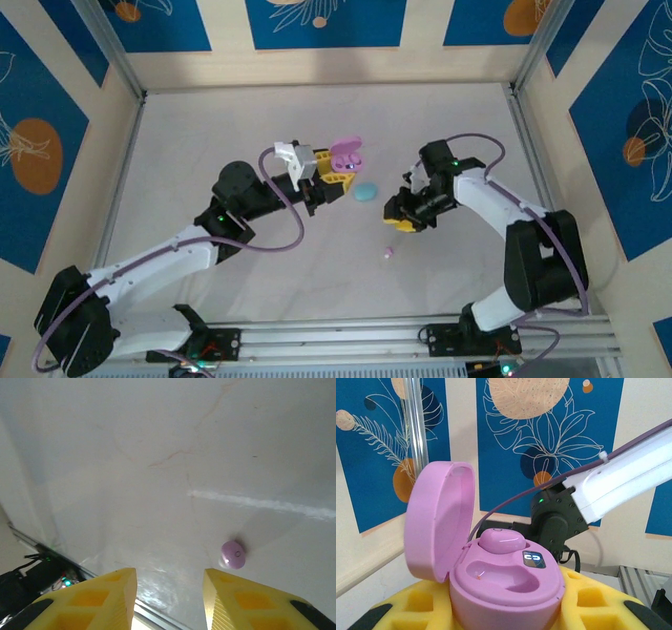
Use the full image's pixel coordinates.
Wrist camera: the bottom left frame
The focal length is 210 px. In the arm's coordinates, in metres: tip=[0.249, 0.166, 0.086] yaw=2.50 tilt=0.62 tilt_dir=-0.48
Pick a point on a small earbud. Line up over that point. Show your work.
Small earbud: pixel (233, 554)
Spot straight below the gripper: (230, 506)
Error right in the picture ≈ 0.012 m
Error up in the picture ≈ -0.032 m
Picture right, in the arm's axes = (cos(yaw), sin(yaw)) = (cos(2.50), sin(2.50)) = (-0.801, 0.598)
Picture up, in the arm's axes = (-sin(yaw), cos(yaw)) = (-0.598, -0.801)
Move = error right × picture right + error up × picture up = 0.012 × (-0.801, 0.598) + (-0.032) × (-0.598, -0.801) = (0.010, 0.033) m
Goal = tip + move = (0.249, 0.166) + (0.010, 0.033) = (0.259, 0.199) m
Distance to move = √(0.010² + 0.033²) = 0.034 m
Lined up before the move (within 0.02 m)? 0.034 ≥ 0.02, so no
